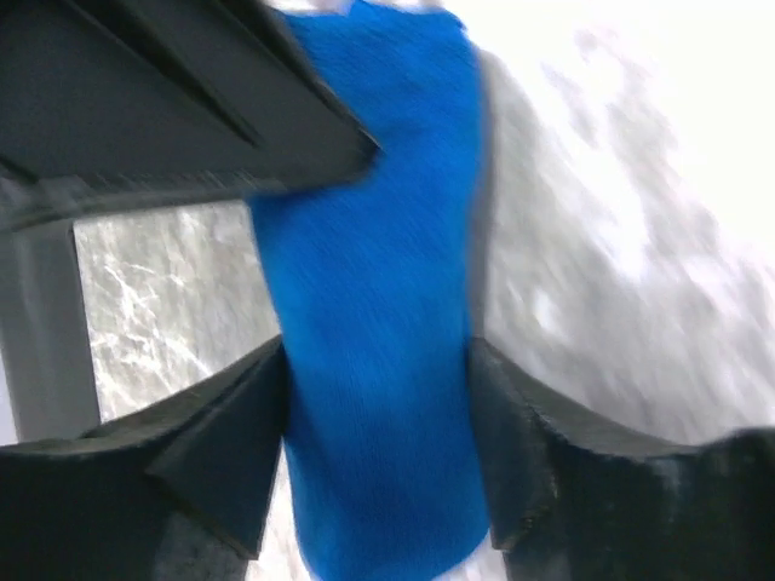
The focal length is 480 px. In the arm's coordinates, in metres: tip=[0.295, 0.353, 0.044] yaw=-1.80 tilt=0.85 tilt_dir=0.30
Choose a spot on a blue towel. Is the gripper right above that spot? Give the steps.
Blue towel: pixel (365, 259)
Spot straight below the gripper: (380, 347)
Error right in the picture ≈ 0.010 m, after correcting for the viewing angle (in raw pixels, the point is left of the landing spot)
Error up in the picture ≈ 0.030 m
Picture right, in the arm's axes = (cos(yaw), sin(yaw)) = (cos(-1.80), sin(-1.80)) = (-0.227, -0.974)
Picture up, in the arm's axes = (-sin(yaw), cos(yaw)) = (0.974, -0.227)
Move = error right × picture right + error up × picture up = 0.010 × (-0.227, -0.974) + 0.030 × (0.974, -0.227) = (0.027, -0.017) m
Target = tip + move = (0.295, 0.353) + (0.027, -0.017) = (0.322, 0.336) m
Distance to move = √(0.027² + (-0.017)²) = 0.032 m
Lined up (within 0.02 m)? 0.032 ≥ 0.02, so no
